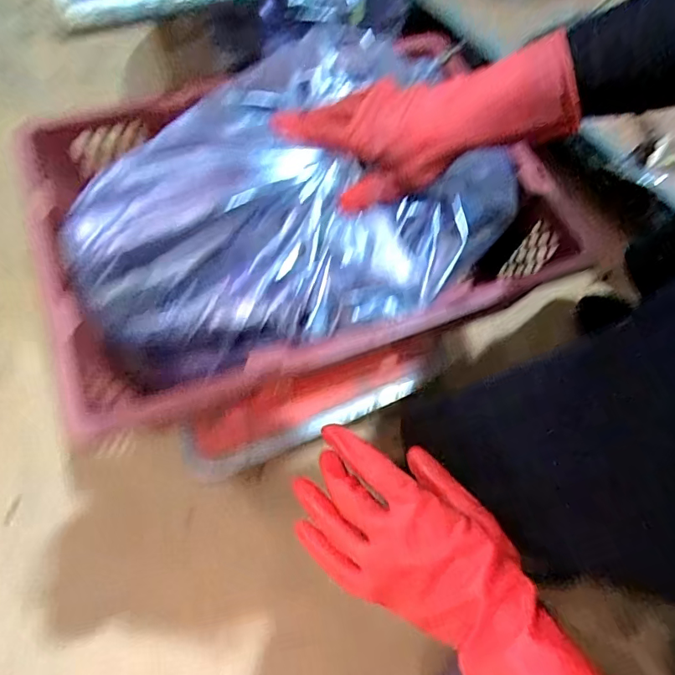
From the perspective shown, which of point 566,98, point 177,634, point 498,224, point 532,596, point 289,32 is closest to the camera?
point 532,596

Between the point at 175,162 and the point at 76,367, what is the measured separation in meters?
0.187

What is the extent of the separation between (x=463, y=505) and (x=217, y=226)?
0.283 meters

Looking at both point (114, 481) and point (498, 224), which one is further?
point (114, 481)

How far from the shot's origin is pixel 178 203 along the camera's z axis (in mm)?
413

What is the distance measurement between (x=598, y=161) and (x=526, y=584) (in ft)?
1.717

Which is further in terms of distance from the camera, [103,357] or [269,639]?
[269,639]

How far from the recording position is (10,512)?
54.4cm

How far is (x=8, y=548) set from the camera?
1.748 feet

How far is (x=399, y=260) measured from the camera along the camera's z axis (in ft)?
1.369

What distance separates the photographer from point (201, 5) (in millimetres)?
482

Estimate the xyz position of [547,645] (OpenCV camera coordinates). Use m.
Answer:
(0.111, 0.162, 0.262)

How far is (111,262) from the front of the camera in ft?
1.322

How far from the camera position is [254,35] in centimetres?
57.3

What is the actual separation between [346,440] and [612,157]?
0.519 m

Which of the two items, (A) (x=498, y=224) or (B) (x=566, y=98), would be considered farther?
(A) (x=498, y=224)

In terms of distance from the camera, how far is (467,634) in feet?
0.910

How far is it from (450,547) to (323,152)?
0.315 metres

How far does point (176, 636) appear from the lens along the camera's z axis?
0.495m

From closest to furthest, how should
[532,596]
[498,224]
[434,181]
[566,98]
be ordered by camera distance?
[532,596] → [566,98] → [434,181] → [498,224]

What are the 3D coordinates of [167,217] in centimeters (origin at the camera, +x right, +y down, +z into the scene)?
(-14.1, -10.0, 41.3)

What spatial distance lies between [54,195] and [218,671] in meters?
0.489

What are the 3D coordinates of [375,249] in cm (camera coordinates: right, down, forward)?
(3.2, -7.4, 42.0)
